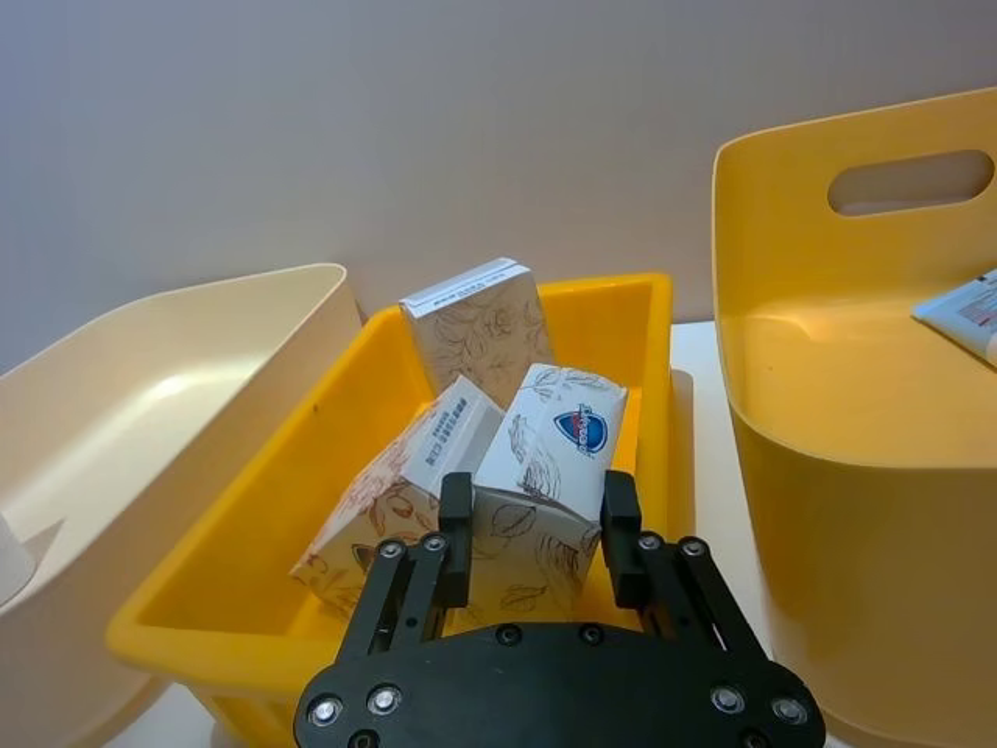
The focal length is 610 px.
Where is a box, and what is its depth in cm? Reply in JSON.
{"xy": [479, 328], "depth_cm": 28.7}
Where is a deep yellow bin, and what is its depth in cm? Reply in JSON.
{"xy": [192, 606], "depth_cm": 22.0}
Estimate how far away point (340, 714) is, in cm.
10.3
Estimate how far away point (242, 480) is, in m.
0.261
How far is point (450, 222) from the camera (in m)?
0.428
